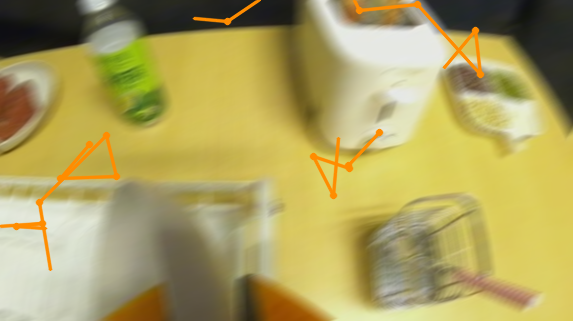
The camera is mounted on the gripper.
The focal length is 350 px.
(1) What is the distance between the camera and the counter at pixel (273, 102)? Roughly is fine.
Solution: approximately 46 centimetres
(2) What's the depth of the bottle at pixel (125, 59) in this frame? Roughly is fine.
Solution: approximately 31 centimetres
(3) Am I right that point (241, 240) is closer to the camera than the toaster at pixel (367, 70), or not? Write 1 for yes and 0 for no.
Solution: 0
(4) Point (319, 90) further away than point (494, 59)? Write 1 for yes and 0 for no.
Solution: 0
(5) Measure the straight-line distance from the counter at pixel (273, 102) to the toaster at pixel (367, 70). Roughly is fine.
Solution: approximately 19 centimetres
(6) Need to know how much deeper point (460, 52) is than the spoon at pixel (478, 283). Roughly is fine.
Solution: approximately 32 centimetres
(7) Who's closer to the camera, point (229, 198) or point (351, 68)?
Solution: point (351, 68)
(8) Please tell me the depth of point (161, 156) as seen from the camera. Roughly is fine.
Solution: approximately 40 centimetres
